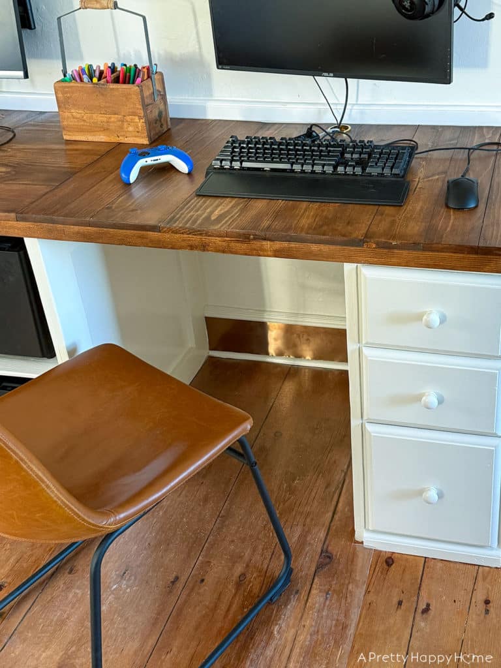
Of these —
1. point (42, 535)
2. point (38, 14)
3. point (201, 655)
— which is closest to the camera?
point (42, 535)

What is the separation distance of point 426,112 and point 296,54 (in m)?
0.35

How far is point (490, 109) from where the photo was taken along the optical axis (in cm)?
168

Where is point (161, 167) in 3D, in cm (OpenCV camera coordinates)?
(-19, -35, 162)

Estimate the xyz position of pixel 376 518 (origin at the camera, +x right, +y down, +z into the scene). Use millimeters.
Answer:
(267, 393, 1614)

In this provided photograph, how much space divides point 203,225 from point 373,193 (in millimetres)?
321

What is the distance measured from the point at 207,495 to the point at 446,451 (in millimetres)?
638

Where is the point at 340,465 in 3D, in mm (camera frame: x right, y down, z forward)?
(225, 327, 1892)

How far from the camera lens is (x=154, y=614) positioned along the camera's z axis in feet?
5.13

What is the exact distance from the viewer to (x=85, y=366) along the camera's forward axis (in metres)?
1.54

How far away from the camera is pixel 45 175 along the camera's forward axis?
5.36 ft

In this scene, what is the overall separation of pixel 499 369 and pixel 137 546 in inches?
35.4

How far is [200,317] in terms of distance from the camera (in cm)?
226

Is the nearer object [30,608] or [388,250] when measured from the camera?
[388,250]

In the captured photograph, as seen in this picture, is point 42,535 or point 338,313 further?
point 338,313

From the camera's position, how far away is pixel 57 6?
6.17 ft

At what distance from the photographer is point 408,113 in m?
1.74

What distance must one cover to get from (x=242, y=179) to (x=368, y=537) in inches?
31.8

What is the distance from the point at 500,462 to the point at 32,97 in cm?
149

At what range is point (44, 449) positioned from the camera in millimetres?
1351

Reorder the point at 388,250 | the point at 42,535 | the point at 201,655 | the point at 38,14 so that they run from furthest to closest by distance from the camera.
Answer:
the point at 38,14 > the point at 201,655 > the point at 388,250 > the point at 42,535

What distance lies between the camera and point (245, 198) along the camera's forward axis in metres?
1.43

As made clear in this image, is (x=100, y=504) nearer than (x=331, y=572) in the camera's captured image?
Yes
